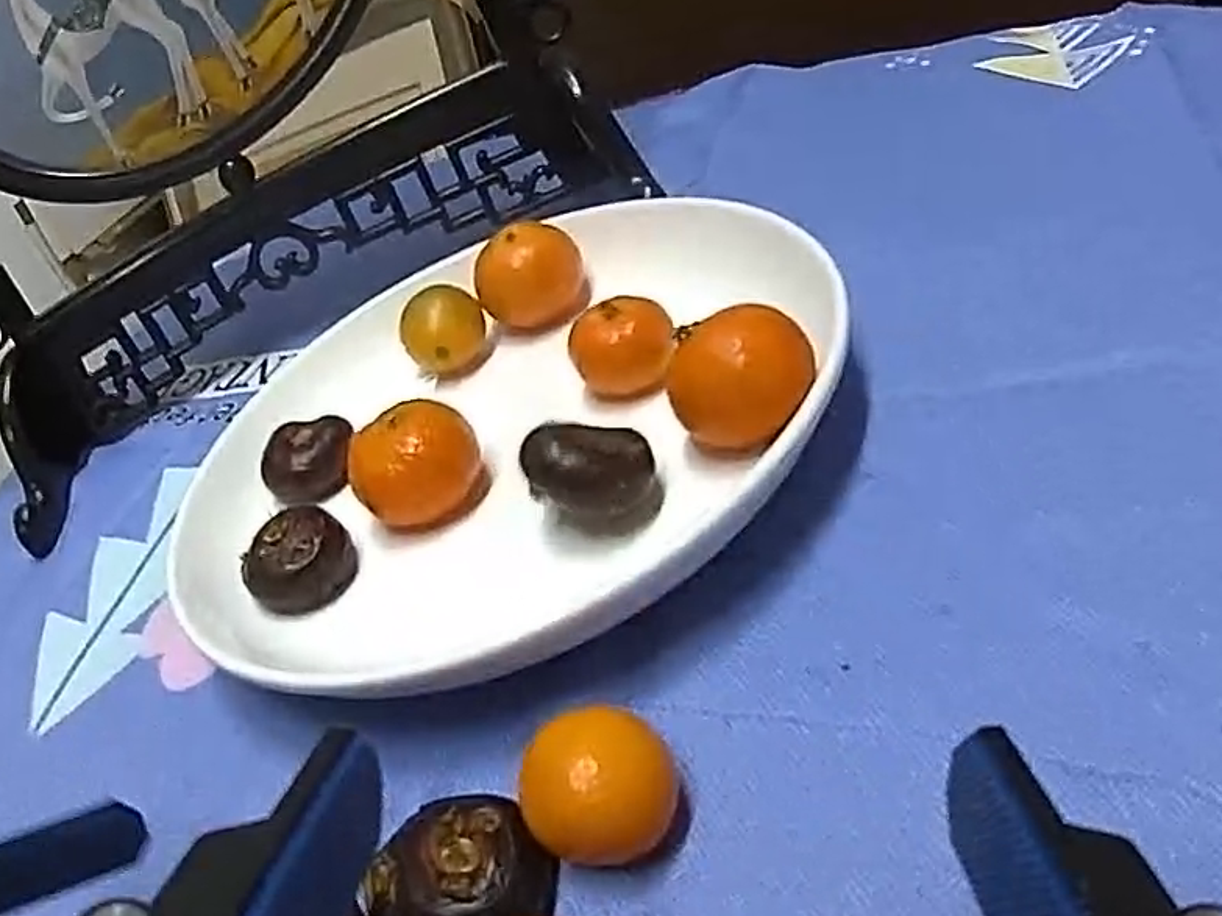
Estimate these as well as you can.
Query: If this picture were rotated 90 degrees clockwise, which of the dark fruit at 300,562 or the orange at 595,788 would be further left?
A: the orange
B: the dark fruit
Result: A
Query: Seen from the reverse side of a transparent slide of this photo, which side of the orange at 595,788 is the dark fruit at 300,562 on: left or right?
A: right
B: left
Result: A
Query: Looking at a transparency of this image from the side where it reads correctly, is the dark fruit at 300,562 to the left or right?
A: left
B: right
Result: A
